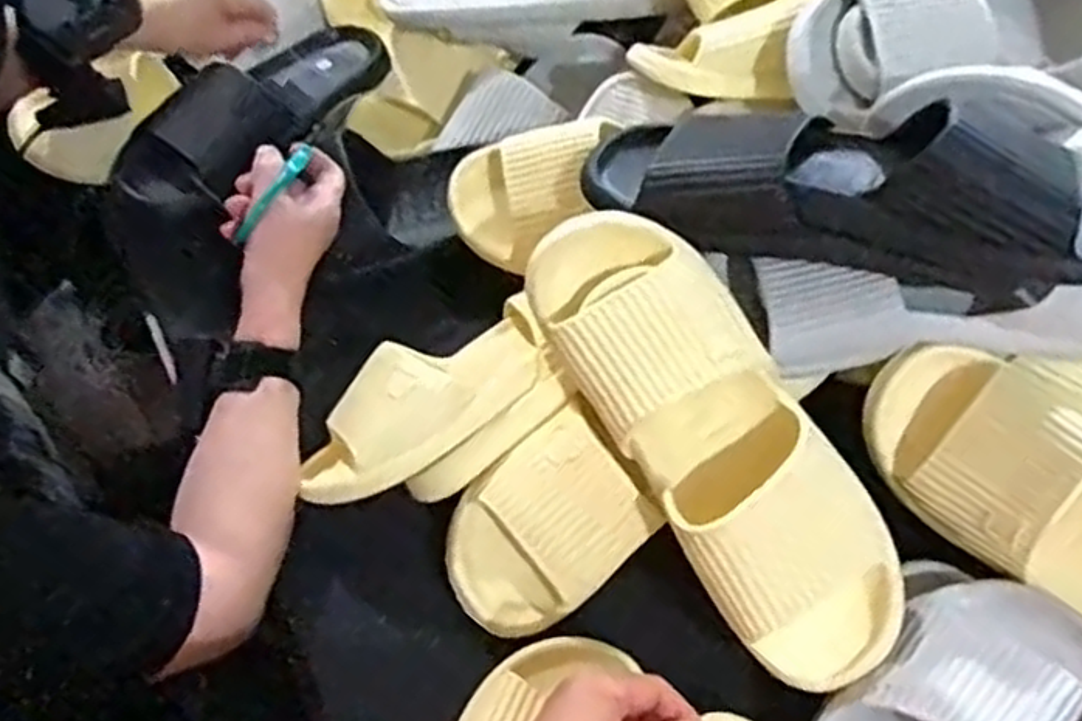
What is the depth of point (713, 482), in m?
0.543
